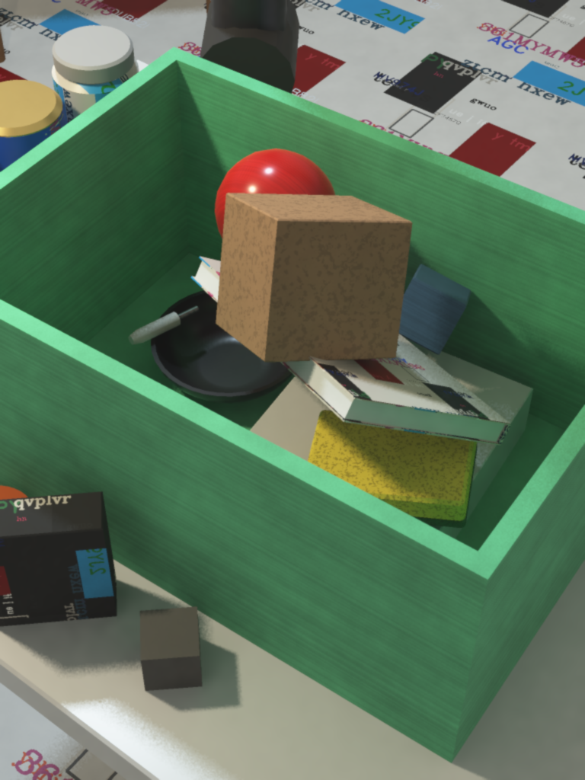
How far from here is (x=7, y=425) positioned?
76.5cm

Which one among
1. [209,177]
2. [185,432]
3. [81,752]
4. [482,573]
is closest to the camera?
[482,573]

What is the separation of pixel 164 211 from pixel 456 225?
22.9 centimetres

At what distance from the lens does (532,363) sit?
84.3 centimetres

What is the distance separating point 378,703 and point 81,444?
21.6cm

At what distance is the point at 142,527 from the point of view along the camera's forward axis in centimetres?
74.4

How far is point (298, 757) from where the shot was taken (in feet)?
2.31

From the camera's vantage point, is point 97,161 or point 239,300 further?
point 97,161

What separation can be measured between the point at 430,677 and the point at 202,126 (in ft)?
1.37

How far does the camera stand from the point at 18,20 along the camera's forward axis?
2.35 m

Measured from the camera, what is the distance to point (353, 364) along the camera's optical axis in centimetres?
71.3

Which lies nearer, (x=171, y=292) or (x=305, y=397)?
(x=305, y=397)

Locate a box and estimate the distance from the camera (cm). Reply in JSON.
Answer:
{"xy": [312, 276], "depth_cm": 68.0}

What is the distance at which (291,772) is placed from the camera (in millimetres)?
698

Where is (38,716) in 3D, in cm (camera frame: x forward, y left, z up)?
(139.7, 27.2, -34.9)

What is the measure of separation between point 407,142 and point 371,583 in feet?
0.97

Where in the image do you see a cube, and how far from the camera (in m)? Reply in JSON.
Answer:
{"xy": [432, 308], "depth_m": 0.805}

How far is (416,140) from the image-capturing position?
2111 millimetres

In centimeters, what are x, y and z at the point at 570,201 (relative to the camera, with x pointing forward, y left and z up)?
(200.6, -42.6, 29.0)
